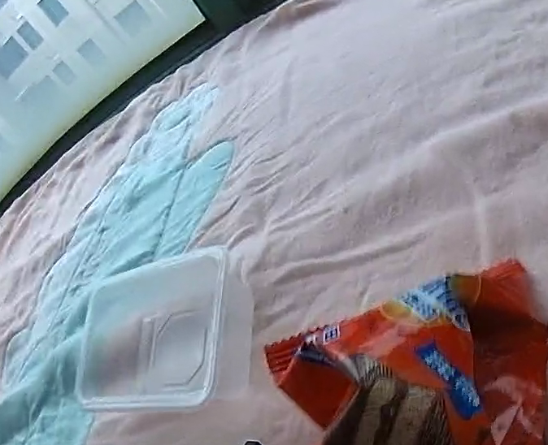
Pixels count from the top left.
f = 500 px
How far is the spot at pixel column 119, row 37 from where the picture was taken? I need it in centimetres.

55.0 centimetres

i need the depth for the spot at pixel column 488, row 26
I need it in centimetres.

24.4 centimetres

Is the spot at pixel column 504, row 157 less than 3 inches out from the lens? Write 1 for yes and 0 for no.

0

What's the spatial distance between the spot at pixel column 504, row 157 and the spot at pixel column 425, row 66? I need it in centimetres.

9.5 centimetres

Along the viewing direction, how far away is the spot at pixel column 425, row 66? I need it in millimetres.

248 millimetres

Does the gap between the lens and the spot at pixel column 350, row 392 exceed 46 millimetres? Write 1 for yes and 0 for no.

1

